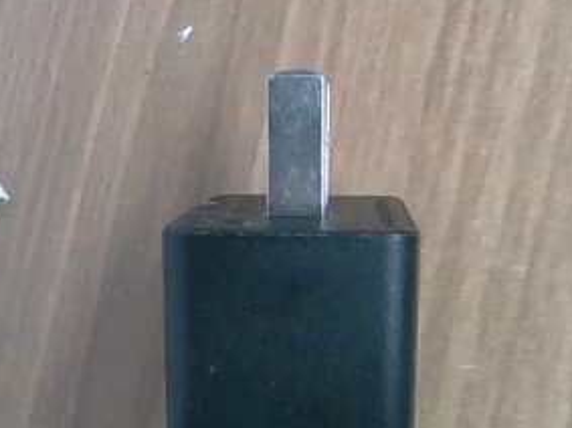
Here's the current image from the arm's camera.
Am I right that the surface at (x=209, y=354) is closer to the camera than the surface at (x=492, y=51), or not? Return a boolean.
True
camera distance: the surface at (x=374, y=285) less than the surface at (x=378, y=11)? Return a boolean.
True
Give the range difference of the surface at (x=39, y=87) relative to the surface at (x=516, y=412). Measure in cm.
2.3 cm.
What depth would a depth sensor at the camera report for the surface at (x=540, y=235)? Measure in cm.
11.8 cm.
Give me the direct distance from the surface at (x=374, y=285) to the surface at (x=39, y=87). Measure in cm.
8.5 cm.
